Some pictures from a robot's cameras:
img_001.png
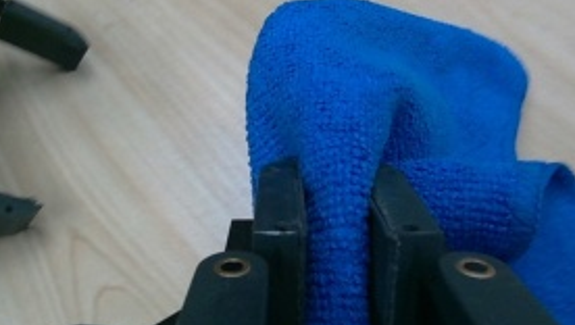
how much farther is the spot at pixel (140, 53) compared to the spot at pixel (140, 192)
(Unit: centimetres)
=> 5 cm
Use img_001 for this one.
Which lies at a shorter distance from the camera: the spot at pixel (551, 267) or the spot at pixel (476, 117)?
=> the spot at pixel (551, 267)
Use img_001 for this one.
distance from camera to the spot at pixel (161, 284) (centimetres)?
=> 17 cm
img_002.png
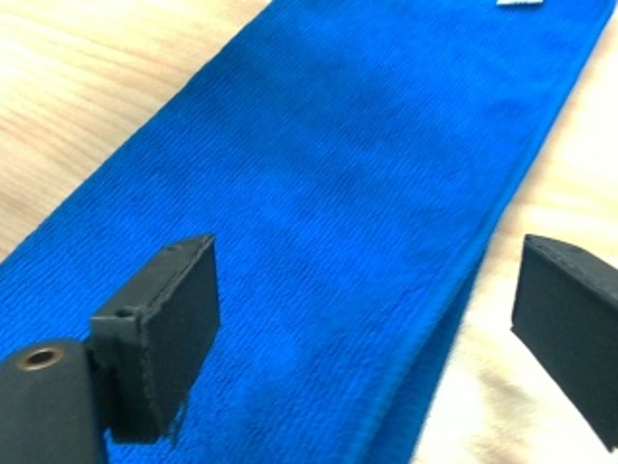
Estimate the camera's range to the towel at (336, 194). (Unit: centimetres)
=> 15 cm
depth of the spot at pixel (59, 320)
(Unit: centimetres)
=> 13 cm
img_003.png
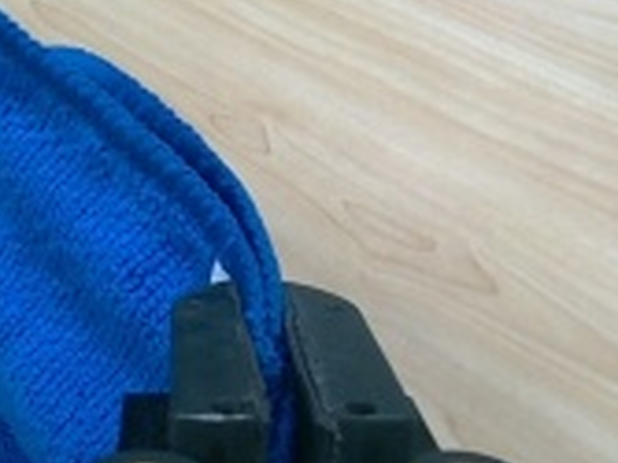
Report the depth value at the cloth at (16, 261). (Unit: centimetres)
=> 12 cm
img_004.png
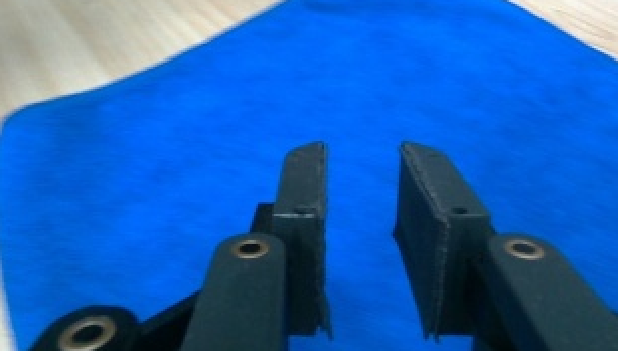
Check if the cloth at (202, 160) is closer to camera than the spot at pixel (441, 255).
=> no
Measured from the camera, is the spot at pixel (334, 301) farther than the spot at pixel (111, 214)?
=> no
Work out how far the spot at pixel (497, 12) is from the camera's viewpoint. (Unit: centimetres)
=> 24 cm
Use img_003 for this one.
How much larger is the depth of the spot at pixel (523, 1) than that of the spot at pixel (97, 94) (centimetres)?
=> 28 cm
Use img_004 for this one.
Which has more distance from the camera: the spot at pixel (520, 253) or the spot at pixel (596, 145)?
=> the spot at pixel (596, 145)
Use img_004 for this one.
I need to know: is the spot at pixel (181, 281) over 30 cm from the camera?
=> no
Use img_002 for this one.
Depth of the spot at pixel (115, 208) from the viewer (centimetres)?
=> 16 cm
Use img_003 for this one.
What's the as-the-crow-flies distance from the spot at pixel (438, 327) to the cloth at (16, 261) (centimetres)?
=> 17 cm
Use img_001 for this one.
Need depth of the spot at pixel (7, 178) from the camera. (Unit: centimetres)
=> 21 cm
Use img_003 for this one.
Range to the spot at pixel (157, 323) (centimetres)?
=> 10 cm
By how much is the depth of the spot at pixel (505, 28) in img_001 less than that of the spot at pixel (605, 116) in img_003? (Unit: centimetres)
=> 10 cm
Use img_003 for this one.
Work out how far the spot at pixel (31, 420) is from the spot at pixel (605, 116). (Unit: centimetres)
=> 28 cm
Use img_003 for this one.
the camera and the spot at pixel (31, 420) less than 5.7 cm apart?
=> no
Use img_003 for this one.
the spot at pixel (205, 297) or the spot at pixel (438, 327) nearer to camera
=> the spot at pixel (205, 297)
